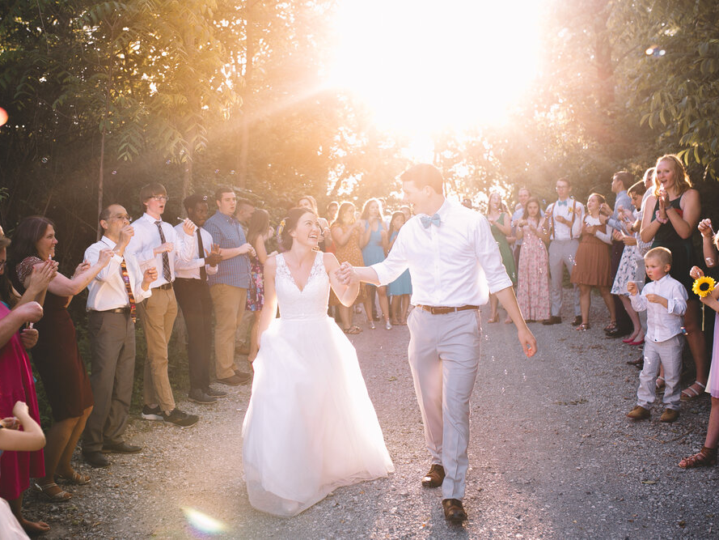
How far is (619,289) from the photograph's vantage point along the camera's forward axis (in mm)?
8450

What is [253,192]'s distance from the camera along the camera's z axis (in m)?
15.5

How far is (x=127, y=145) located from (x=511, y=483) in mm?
6743

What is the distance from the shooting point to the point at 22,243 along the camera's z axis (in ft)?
14.2

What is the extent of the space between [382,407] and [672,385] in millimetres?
2982

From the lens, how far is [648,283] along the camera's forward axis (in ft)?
19.7

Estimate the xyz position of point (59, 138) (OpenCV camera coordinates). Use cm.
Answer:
(-517, -227, 997)

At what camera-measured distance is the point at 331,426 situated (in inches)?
177

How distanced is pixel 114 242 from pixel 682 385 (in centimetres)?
621

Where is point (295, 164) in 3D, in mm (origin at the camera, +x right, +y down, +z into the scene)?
(-2230, -3673, 20205)

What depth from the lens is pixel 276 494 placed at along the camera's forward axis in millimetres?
4083

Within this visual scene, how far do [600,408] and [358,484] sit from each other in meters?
2.96

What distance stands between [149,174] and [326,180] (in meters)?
11.7

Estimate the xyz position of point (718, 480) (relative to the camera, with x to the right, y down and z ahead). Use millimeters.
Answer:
(2634, 1542, 4240)

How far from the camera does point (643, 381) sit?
18.6 ft

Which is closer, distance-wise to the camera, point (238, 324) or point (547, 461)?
point (547, 461)

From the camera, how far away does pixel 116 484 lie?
4736 mm

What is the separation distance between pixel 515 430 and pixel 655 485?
1516 mm

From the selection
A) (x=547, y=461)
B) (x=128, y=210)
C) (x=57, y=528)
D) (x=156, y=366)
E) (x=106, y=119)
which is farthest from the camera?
(x=128, y=210)

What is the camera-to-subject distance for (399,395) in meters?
7.08

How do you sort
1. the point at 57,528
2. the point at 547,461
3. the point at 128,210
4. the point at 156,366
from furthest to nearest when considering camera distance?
the point at 128,210, the point at 156,366, the point at 547,461, the point at 57,528

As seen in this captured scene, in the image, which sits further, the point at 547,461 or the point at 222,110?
the point at 222,110

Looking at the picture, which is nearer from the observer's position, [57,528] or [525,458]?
[57,528]
